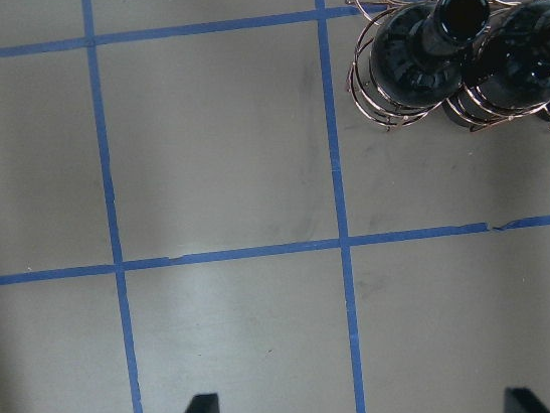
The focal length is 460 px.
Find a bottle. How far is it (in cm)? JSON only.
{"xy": [418, 51], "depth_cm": 29.6}
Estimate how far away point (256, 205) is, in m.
0.495
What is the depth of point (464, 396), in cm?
50.9
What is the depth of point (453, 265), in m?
0.499
